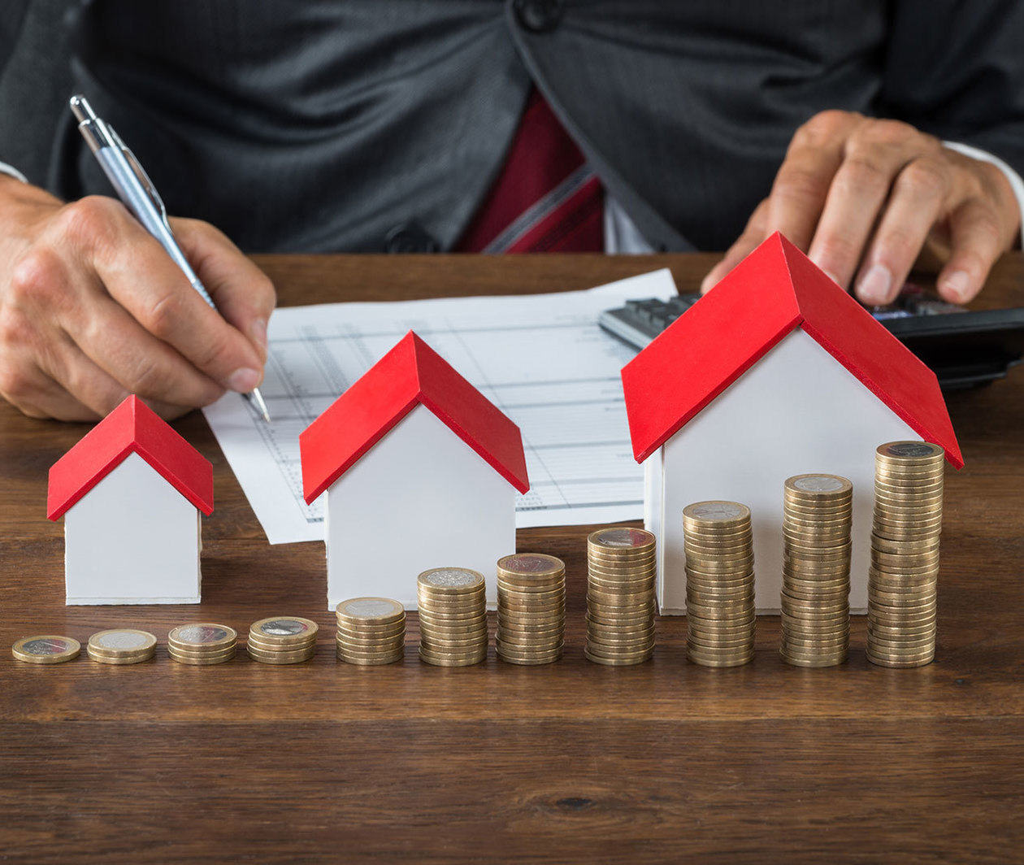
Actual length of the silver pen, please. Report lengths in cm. Approximately 16.1 centimetres
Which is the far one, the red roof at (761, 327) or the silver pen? The silver pen
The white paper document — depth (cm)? Approximately 83.3 centimetres
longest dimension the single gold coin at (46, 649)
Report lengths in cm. Approximately 2.1 centimetres
